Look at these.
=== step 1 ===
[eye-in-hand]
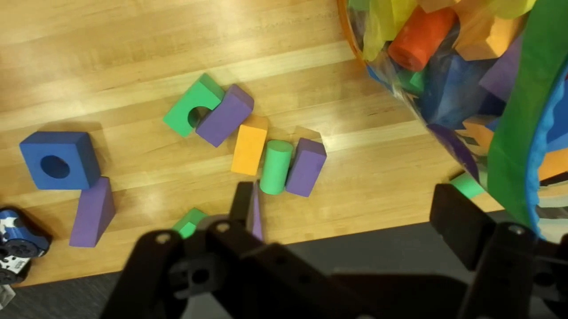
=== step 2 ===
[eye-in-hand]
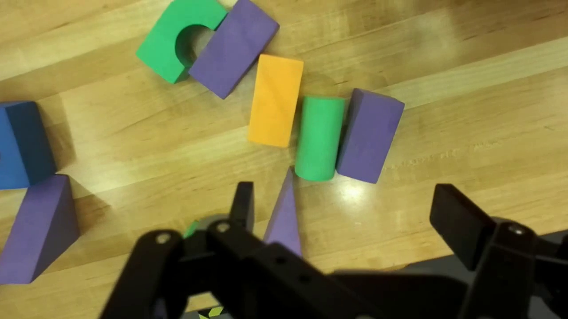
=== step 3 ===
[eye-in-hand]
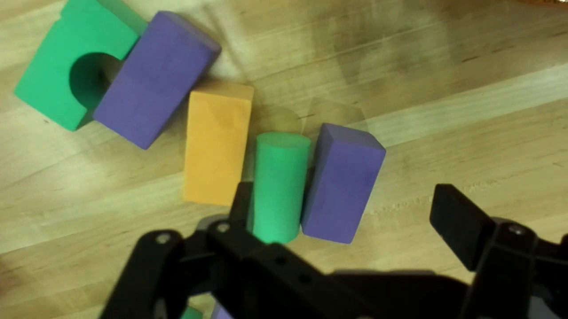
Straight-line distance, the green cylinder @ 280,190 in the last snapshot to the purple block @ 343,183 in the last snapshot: 0.041 meters.
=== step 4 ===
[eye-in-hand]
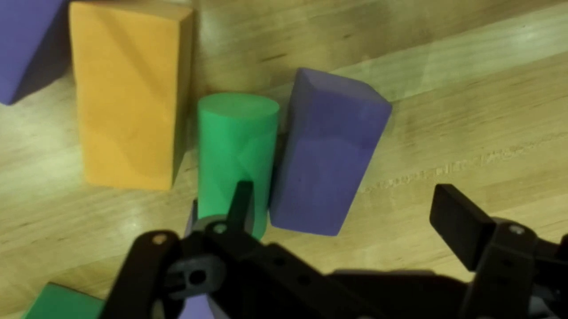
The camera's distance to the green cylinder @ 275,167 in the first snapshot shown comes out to 0.455 meters.
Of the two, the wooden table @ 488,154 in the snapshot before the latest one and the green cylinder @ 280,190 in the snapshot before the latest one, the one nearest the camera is the green cylinder.
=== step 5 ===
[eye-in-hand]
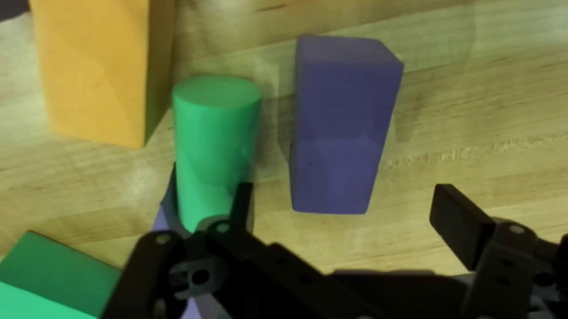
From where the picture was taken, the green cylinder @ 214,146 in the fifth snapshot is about 0.135 meters away.
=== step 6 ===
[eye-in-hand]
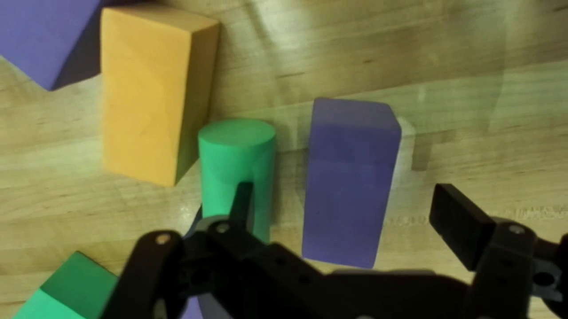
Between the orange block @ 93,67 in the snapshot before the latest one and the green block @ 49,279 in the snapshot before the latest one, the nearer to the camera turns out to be the orange block.
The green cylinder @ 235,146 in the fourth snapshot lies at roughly 0.140 meters from the camera.
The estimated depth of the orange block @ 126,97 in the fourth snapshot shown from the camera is 0.126 meters.
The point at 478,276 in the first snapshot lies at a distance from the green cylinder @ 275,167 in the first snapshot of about 0.376 meters.
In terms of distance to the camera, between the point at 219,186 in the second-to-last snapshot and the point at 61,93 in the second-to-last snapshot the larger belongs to the point at 219,186 in the second-to-last snapshot.
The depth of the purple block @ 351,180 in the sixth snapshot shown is 0.137 meters.
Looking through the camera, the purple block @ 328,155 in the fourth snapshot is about 0.142 meters away.
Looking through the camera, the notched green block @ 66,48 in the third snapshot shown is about 0.185 meters away.
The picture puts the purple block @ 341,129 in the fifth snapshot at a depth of 0.128 meters.
